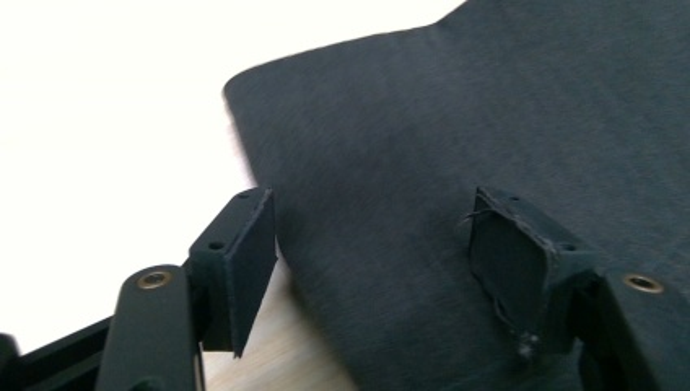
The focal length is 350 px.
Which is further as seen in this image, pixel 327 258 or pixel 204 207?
pixel 204 207

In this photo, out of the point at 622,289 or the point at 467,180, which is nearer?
the point at 622,289

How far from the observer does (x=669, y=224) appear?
0.319 ft

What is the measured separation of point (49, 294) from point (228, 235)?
83mm

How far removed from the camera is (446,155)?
0.371 ft

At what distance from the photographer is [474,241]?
0.311 ft

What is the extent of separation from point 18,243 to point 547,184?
0.172 meters

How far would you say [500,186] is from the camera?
107 millimetres

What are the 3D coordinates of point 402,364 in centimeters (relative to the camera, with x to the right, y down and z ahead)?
(1.4, 4.2, 8.8)

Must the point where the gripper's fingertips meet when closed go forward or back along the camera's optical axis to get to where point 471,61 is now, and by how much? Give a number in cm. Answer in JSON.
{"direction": "forward", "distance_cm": 2.3}

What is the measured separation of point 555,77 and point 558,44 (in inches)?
0.62

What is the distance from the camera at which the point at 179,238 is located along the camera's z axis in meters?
0.121

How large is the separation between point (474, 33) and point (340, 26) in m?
0.061

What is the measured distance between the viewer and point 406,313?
0.092 m

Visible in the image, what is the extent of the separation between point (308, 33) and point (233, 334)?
14.0cm

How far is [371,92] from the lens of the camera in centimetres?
13.8

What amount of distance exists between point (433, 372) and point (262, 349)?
51 millimetres

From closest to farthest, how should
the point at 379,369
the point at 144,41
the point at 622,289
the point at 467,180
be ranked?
1. the point at 622,289
2. the point at 379,369
3. the point at 467,180
4. the point at 144,41

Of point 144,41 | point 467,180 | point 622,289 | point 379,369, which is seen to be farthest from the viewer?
point 144,41

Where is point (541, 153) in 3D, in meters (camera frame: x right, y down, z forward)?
(0.062, -0.013, 0.111)

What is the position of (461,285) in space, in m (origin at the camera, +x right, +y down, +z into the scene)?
(0.031, 0.024, 0.095)

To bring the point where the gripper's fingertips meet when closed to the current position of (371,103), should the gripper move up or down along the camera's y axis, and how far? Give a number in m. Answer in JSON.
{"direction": "up", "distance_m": 0.042}

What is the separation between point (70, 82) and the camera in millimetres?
147

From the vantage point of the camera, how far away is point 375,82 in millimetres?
140

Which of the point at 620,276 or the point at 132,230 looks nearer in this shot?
the point at 620,276

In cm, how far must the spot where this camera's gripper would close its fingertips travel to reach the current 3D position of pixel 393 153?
2.2

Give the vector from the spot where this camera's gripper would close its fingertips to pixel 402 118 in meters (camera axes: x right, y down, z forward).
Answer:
(0.010, -0.034, 0.007)
